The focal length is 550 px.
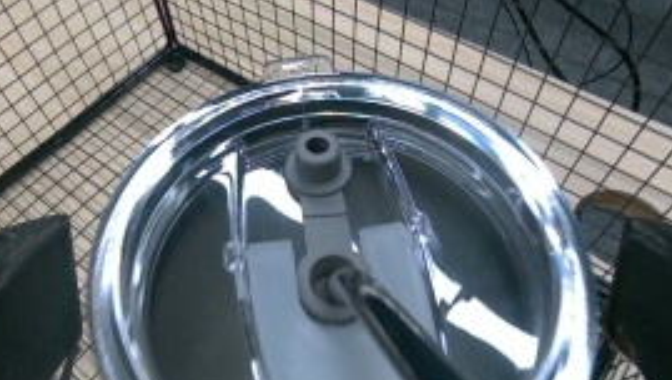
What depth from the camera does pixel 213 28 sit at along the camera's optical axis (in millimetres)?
391

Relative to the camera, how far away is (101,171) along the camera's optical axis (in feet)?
1.039

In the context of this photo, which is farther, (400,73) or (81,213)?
(400,73)

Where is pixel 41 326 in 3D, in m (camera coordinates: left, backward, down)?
(0.040, -0.070, 0.018)

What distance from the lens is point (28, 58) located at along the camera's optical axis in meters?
0.372

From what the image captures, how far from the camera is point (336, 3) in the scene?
407 millimetres

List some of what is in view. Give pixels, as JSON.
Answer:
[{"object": "clear lid", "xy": [338, 271]}]

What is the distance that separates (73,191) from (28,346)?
0.268m

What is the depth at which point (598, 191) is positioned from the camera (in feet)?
1.037

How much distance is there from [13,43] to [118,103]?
0.369ft

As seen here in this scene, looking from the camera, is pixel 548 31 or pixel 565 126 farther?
pixel 548 31

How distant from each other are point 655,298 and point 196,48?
1.156ft

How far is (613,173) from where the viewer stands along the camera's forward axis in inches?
12.72

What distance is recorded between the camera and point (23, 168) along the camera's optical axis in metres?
0.315

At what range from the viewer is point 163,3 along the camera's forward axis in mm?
345

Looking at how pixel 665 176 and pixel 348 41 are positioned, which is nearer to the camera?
pixel 665 176

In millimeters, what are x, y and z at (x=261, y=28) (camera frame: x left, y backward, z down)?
(55, -389, -116)

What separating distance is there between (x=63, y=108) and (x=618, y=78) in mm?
1175
